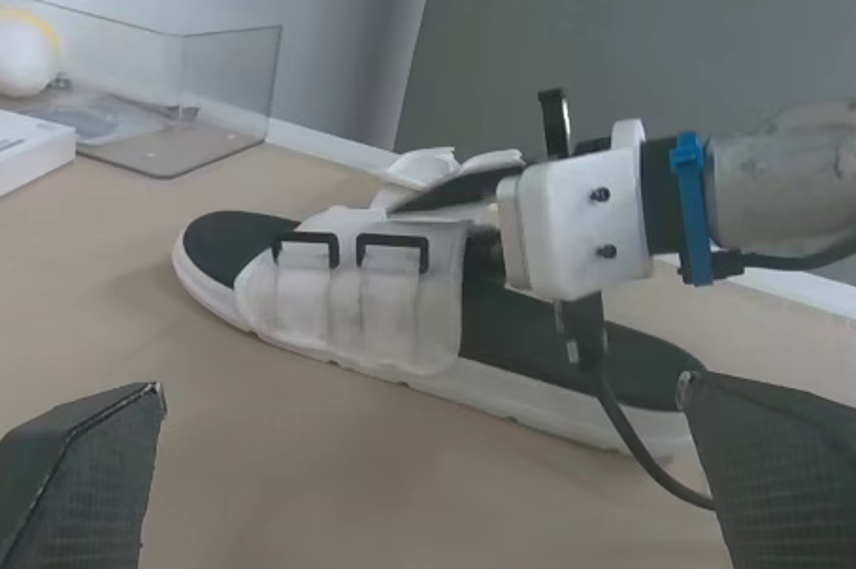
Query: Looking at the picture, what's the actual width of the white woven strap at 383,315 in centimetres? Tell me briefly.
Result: I'd say 6.9 cm.
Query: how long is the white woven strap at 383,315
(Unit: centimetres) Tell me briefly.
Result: It measures roughly 10.0 cm.
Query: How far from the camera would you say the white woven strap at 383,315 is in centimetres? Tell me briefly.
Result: 32.0 cm or so.
